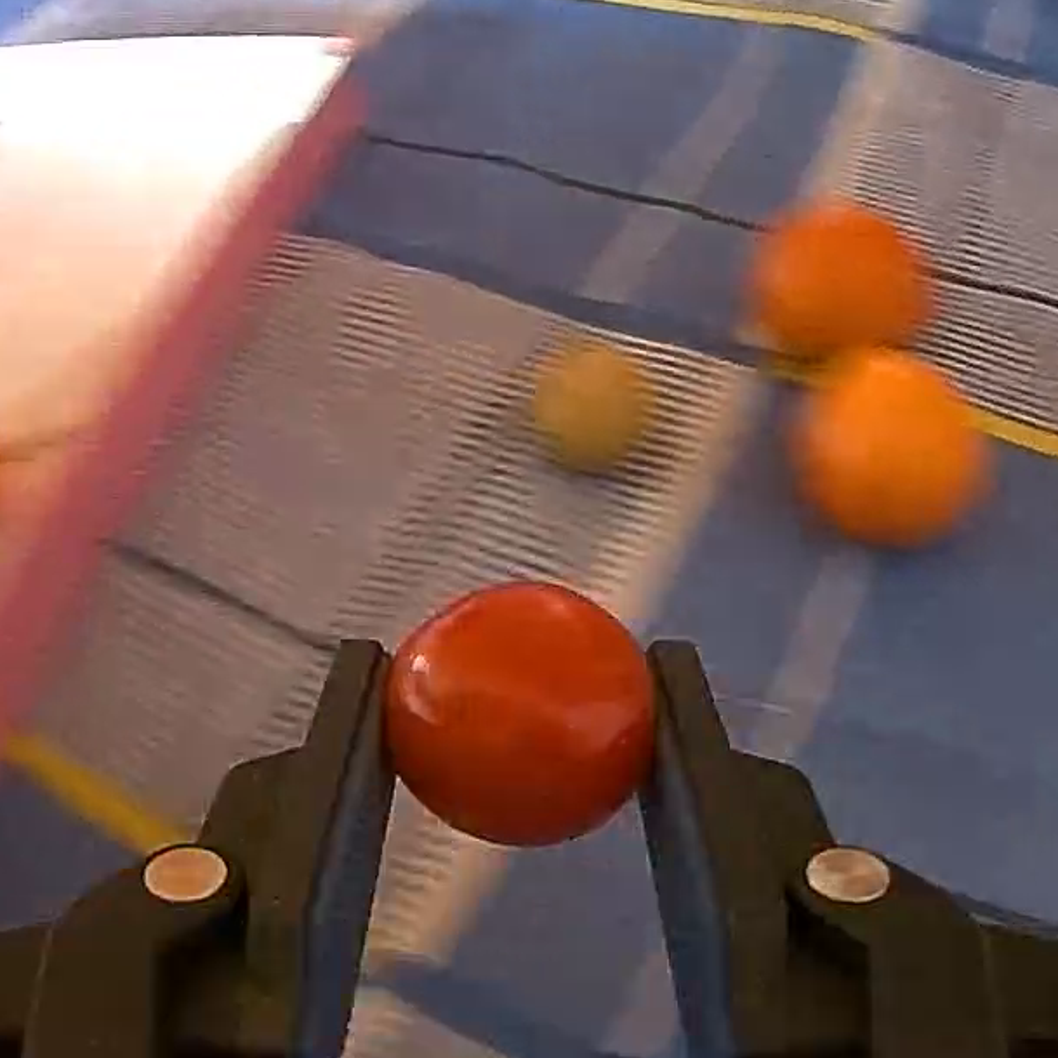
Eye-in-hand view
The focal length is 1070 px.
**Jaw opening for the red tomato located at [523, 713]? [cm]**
approximately 2.8 centimeters

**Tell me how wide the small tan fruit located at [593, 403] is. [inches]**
approximately 1.0 inches

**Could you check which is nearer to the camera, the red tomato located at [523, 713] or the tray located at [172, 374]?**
the red tomato

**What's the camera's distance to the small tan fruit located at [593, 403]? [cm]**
approximately 21.4 centimeters

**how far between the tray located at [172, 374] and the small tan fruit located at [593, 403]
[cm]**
approximately 9.5 centimeters

